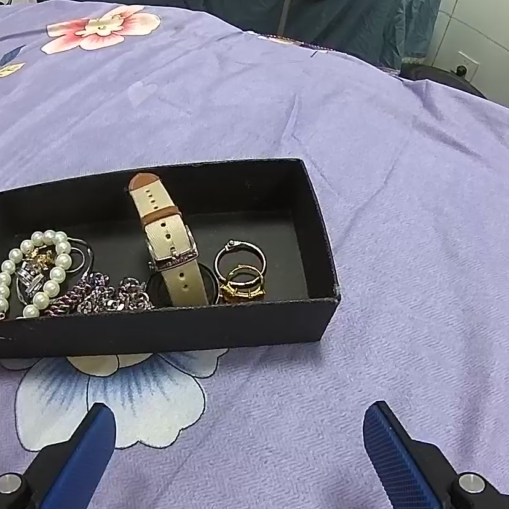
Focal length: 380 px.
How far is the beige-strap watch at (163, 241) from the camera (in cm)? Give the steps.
Actual size ≈ 1.9 cm
Edges: (148, 246), (190, 233)
Apparent size = √((190 − 148)² + (246 − 233)²) = 44 px
Depth = focal length × actual size ÷ apparent size = 380 × 1.9 ÷ 44 = 16.4 cm
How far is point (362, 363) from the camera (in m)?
0.18
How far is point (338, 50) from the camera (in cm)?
74.6
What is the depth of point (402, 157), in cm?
26.1
